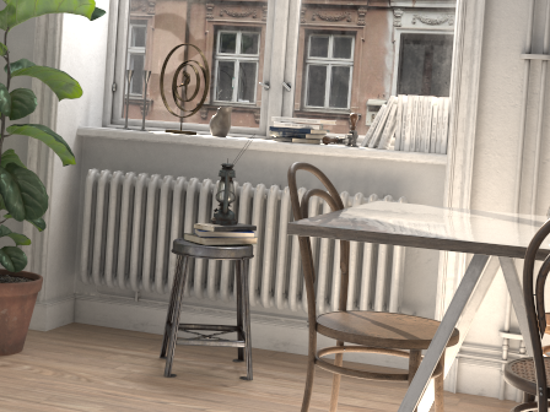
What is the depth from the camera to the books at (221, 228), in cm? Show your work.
Edge pixels: (192, 226), (257, 229)
Real size across the view ≈ 26.7 cm
Apparent size = sqrt((257 - 192)^2 + (229 - 226)^2) = 65 px
Focal length ≈ 1090 px
Depth = focal length * real size / apparent size = 1090 * 26.7 / 65 = 447.7 cm
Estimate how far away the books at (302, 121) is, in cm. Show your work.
Edge pixels: (269, 120), (336, 122)
Real size across the view ≈ 30.7 cm
Apparent size = sqrt((336 - 269)^2 + (122 - 120)^2) = 67 px
Depth = focal length * real size / apparent size = 1090 * 30.7 / 67 = 499.4 cm
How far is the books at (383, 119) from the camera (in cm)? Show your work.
Edge pixels: (394, 95), (374, 148)
Real size across the view ≈ 25.2 cm
Apparent size = sqrt((394 - 374)^2 + (148 - 95)^2) = 57 px
Depth = focal length * real size / apparent size = 1090 * 25.2 / 57 = 481.9 cm
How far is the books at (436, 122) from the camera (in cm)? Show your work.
Edge pixels: (437, 97), (436, 153)
Real size across the view ≈ 24.7 cm
Apparent size = sqrt((437 - 436)^2 + (153 - 97)^2) = 56 px
Depth = focal length * real size / apparent size = 1090 * 24.7 / 56 = 480.8 cm
